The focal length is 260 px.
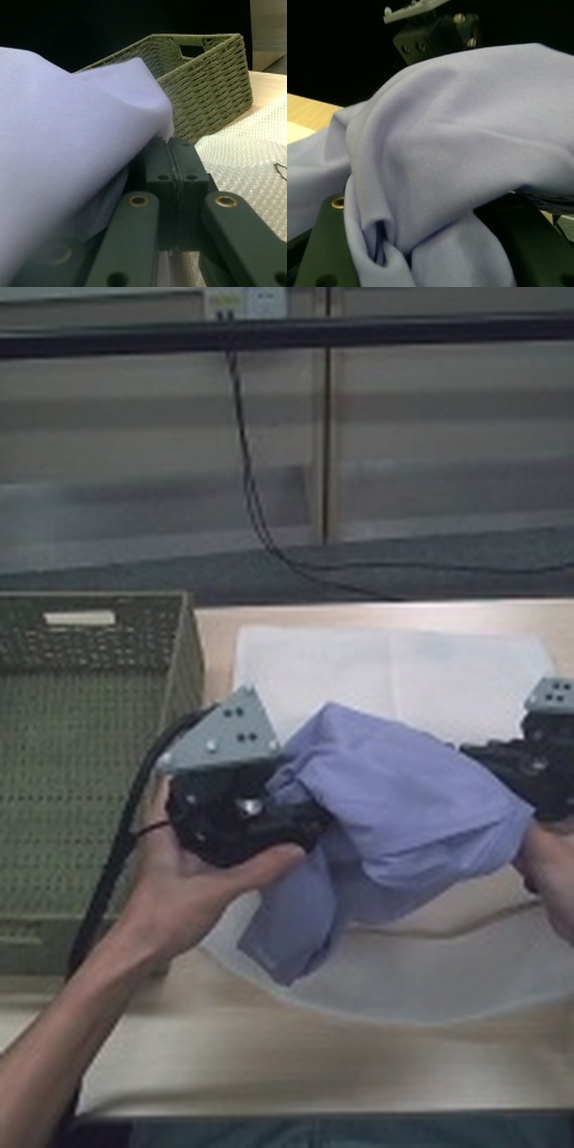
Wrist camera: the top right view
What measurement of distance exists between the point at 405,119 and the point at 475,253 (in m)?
0.038

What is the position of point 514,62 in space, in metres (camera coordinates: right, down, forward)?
(0.023, -0.023, 0.078)

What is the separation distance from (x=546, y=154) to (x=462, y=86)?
27 millimetres

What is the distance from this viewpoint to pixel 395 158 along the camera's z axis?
0.234 ft

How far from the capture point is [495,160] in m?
0.067

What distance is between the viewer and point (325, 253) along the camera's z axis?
0.057m

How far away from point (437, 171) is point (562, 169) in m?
0.029

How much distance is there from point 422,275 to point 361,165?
0.104 ft

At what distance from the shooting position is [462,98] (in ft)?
0.239

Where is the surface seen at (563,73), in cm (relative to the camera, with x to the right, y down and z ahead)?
(3.6, -1.9, 7.8)

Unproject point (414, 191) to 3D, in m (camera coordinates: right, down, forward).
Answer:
(-0.004, 0.013, 0.068)

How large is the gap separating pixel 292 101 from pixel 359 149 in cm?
56.1

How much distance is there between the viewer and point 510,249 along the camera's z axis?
67 millimetres

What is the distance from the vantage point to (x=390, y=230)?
2.71 inches

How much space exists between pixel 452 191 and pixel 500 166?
13 mm

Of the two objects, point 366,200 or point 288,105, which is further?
point 288,105

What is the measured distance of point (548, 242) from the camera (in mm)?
65

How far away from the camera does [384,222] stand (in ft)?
0.224

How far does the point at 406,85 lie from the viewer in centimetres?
7.3

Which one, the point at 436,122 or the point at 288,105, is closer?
the point at 436,122
